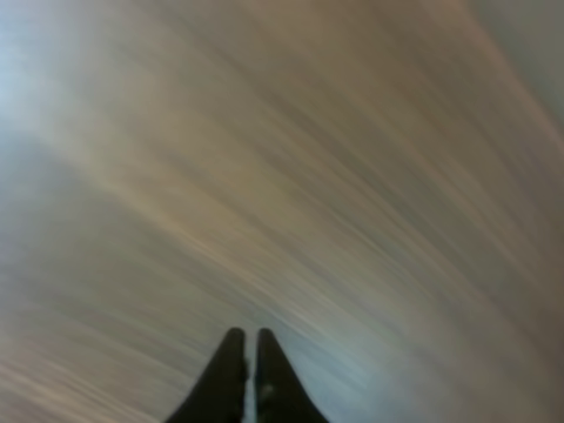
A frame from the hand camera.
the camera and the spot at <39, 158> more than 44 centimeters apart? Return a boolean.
false

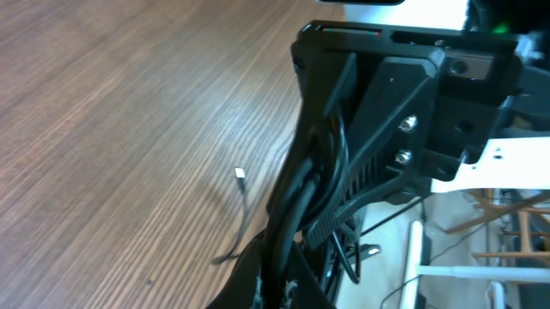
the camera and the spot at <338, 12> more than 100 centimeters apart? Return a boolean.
false

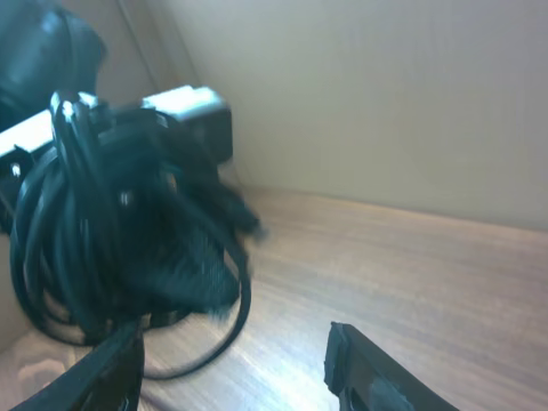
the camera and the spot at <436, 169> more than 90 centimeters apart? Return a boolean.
false

